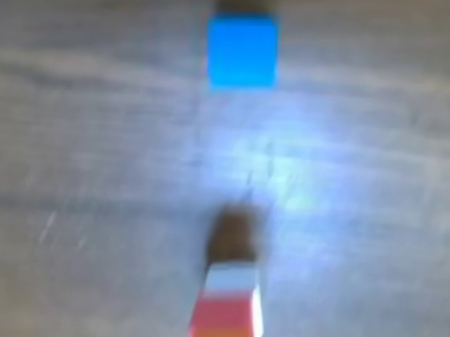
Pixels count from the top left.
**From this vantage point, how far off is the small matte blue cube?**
19.7 cm

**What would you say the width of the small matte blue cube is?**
2.7 cm

